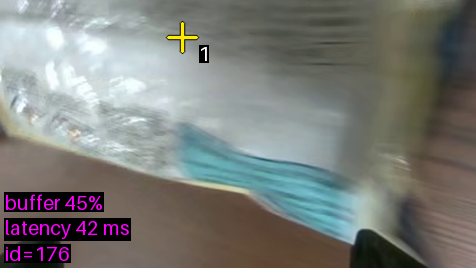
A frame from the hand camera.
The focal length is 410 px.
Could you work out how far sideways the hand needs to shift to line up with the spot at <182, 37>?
For the fingers to line up with the spot at <182, 37>, the hand should shift 0.9 centimeters to the left.
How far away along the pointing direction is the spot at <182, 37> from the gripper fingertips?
Moving straight along its axis, the tool tip reaches the level of the spot at <182, 37> after 8.6 centimeters.
